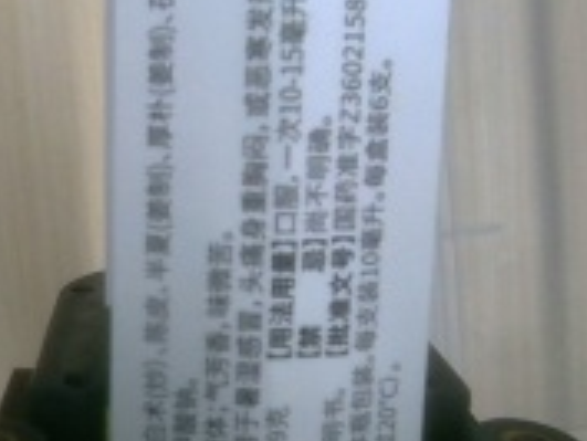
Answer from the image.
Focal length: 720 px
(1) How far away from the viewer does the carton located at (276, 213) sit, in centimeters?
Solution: 6.8 centimeters
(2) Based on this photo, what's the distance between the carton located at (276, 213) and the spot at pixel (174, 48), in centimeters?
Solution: 1.8 centimeters
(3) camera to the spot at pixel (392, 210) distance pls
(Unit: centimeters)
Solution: 7.2 centimeters
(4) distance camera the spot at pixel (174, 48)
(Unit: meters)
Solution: 0.064 meters
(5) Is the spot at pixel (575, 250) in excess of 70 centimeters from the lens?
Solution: nope
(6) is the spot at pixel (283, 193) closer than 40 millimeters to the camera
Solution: nope
